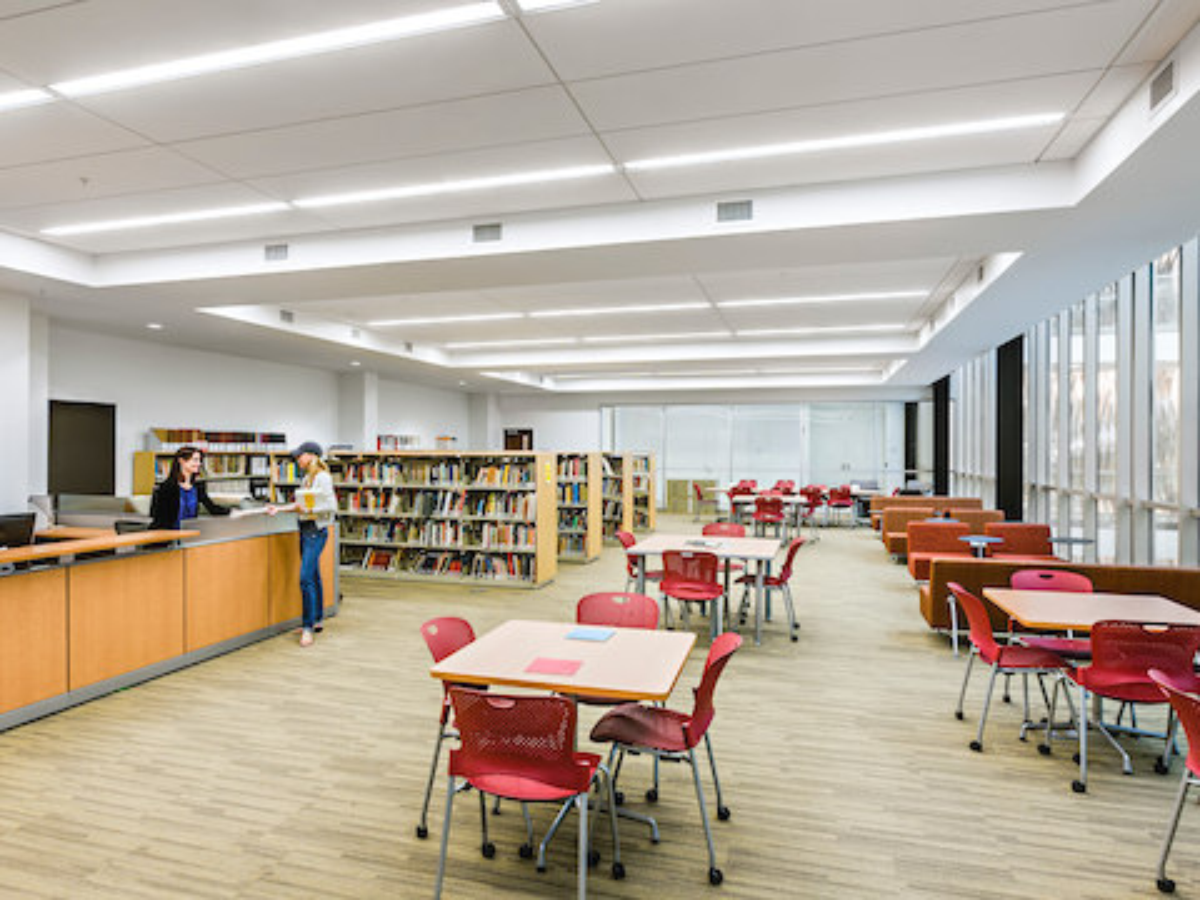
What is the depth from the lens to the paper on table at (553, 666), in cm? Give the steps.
Edges: (528, 665), (579, 669)
Physical span across the view ≈ 21.2 cm
Apparent span = √((579 − 528)² + (669 − 665)²) = 51 px
Focal length ≈ 700 px
Distance from the camera = focal length × physical span / apparent span = 700 × 21.2 / 51 = 291.0 cm
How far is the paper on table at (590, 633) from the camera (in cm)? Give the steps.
Edges: (568, 632), (614, 635)
Physical span across the view ≈ 22.4 cm
Apparent span = √((614 − 568)² + (635 − 632)²) = 46 px
Distance from the camera = focal length × physical span / apparent span = 700 × 22.4 / 46 = 340.9 cm
